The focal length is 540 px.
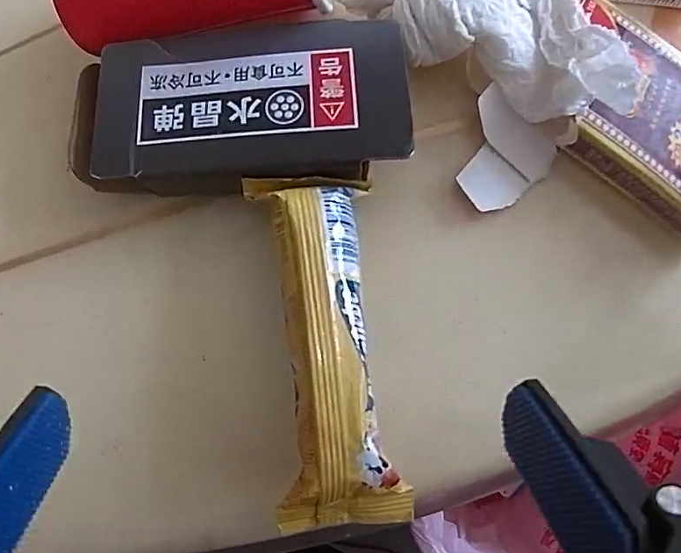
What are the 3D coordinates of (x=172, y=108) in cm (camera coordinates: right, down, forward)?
(-5.2, -5.2, 15.6)

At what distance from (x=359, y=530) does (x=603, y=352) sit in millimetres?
102

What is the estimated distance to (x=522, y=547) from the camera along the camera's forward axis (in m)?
0.429

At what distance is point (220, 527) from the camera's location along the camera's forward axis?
16.4cm

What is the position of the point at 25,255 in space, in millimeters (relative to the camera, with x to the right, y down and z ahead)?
(-117, -6, 178)

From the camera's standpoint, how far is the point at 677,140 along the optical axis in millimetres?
156

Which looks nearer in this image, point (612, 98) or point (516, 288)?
point (612, 98)

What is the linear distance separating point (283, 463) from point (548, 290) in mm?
104

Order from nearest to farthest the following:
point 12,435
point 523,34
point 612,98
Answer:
point 12,435 < point 612,98 < point 523,34

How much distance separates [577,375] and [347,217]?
94 mm

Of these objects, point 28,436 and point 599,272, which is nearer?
point 28,436

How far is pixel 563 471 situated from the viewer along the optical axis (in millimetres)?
87

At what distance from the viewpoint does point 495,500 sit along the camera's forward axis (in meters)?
0.550

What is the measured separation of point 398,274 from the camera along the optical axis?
0.175 meters

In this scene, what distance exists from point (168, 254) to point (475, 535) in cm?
41.8

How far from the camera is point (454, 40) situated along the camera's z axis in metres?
0.158

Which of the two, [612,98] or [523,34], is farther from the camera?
[523,34]

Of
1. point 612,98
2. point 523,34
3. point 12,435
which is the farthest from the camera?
point 523,34

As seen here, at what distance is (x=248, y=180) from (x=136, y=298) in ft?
0.191

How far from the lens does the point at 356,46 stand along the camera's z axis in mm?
157

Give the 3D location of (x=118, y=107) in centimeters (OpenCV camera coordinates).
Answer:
(-7.0, -5.3, 15.5)

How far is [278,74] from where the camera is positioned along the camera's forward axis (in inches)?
6.15

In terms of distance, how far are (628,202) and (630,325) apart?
1.74 inches
